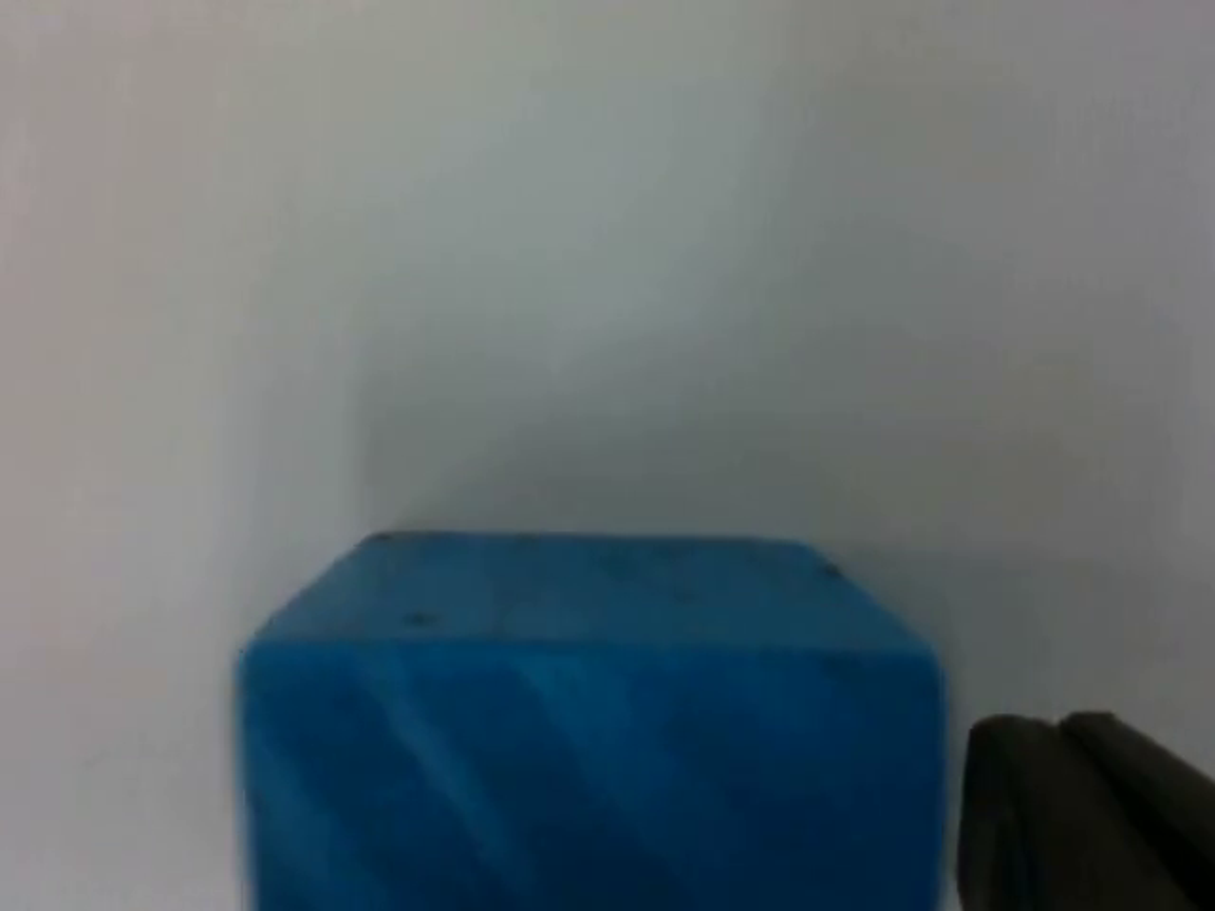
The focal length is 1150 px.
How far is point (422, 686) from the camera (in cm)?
8.2
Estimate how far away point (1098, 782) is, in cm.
10.2
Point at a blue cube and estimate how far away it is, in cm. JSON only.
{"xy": [589, 729], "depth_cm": 8.2}
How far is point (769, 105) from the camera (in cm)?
12.8
